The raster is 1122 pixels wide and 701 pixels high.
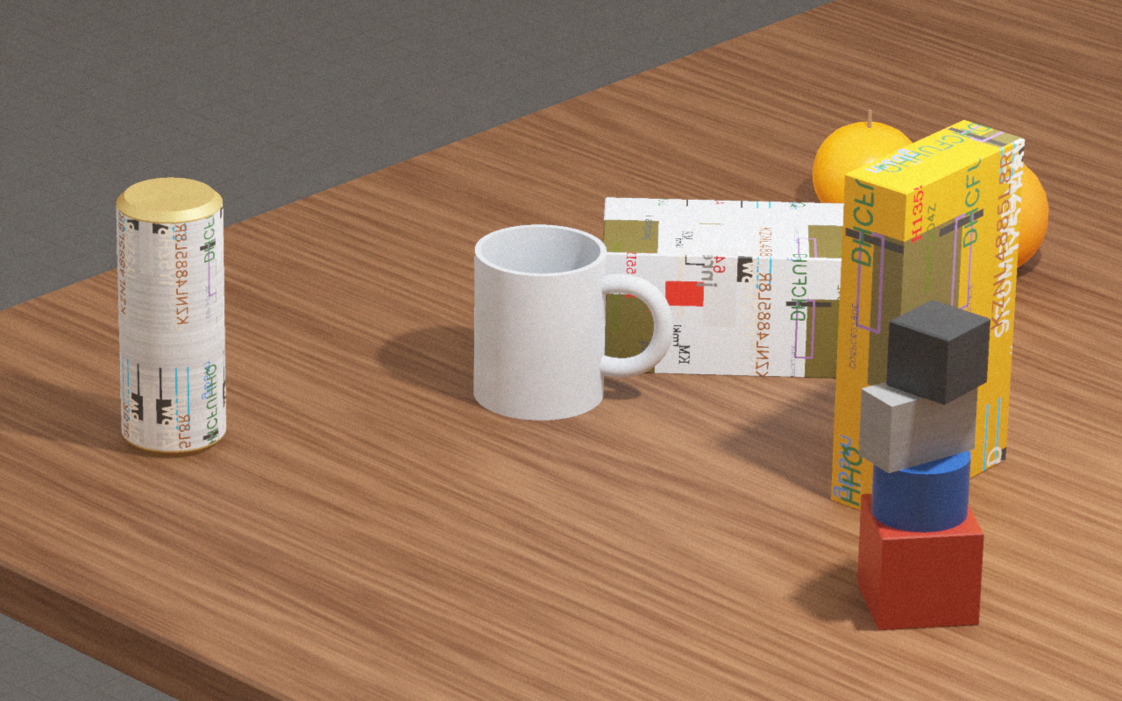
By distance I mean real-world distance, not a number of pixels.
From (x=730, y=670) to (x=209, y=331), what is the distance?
35.0 centimetres

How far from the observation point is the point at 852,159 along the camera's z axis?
8.778 ft

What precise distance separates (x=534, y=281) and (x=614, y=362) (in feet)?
0.24

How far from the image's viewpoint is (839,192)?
268.1 centimetres

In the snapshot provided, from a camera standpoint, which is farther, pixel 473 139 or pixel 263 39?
pixel 263 39

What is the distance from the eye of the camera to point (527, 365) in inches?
96.51

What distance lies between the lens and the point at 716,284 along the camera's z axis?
2.50 m

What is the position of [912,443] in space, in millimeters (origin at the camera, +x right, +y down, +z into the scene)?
(164, 44, 2230)

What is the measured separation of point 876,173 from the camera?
2.31 m

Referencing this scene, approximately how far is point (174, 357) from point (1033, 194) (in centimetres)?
51.4

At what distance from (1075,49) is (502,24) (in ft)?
7.16

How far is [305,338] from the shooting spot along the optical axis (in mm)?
2553

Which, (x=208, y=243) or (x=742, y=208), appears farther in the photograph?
(x=742, y=208)

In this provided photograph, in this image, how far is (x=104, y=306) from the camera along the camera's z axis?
258.9 centimetres

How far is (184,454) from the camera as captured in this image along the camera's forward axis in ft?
7.93

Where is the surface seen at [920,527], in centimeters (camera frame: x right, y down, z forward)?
(16.9, 8.3, 223.9)

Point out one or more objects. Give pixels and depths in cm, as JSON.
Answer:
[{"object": "box", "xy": [728, 284], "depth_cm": 249.6}, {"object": "can", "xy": [171, 315], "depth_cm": 238.1}]

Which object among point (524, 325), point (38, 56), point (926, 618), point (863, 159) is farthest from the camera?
point (38, 56)
